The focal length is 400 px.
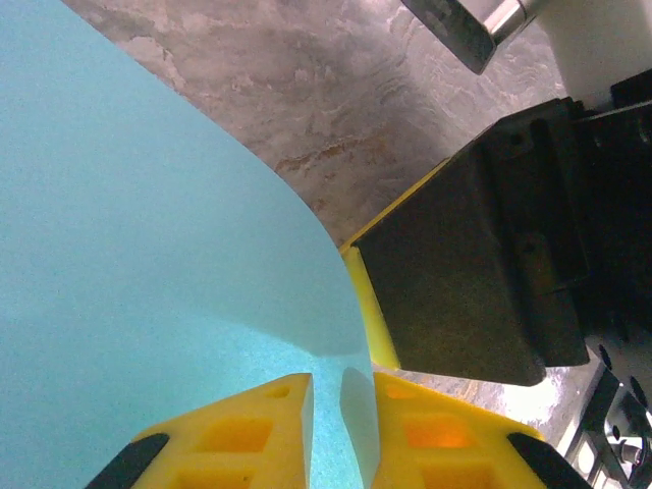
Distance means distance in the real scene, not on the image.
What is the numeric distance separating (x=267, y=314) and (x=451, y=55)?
0.144 meters

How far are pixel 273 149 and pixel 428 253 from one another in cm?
6.5

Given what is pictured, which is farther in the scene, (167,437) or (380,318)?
(380,318)

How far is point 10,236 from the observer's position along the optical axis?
0.093 m

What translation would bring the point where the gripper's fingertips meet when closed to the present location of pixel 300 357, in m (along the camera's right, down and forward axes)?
(-0.011, -0.001, 0.027)

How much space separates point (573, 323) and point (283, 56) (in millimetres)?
118

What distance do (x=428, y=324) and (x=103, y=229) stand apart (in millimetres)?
86

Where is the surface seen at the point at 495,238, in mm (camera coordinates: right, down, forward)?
(37, -1, 91)

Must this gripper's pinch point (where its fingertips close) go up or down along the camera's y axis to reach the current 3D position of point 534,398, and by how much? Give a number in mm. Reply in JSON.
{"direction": "down", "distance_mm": 44}

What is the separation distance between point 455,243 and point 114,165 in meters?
0.089

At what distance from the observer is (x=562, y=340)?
3.80 inches

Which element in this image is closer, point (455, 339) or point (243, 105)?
point (455, 339)

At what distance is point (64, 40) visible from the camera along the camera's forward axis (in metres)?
0.099

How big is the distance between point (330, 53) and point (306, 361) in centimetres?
10.8

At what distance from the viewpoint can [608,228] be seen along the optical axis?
84 millimetres

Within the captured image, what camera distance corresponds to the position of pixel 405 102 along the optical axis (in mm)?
164

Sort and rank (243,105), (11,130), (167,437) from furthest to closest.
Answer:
(243,105), (11,130), (167,437)

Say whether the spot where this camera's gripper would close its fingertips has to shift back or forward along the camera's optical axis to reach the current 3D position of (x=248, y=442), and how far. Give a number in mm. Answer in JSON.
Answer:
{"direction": "back", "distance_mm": 20}

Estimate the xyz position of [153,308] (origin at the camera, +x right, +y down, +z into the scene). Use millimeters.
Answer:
(-48, 17, 107)

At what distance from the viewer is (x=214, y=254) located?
11.2cm

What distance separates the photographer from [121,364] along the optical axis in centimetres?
10.3

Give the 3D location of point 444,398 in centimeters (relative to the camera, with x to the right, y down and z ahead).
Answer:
(2.2, 2.9, 7.6)

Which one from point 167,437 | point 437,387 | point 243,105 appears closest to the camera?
point 167,437

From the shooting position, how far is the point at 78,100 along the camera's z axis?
0.100 meters

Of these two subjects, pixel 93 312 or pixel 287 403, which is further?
pixel 93 312

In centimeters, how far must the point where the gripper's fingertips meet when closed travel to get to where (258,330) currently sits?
3.4

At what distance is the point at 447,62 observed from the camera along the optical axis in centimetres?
17.9
